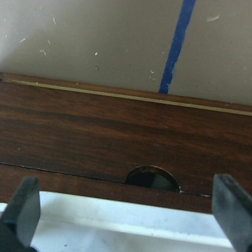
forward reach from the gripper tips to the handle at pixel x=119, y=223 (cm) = 1.2
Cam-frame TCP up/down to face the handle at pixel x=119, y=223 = down
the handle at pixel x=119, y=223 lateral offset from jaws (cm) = 0.3 to the left
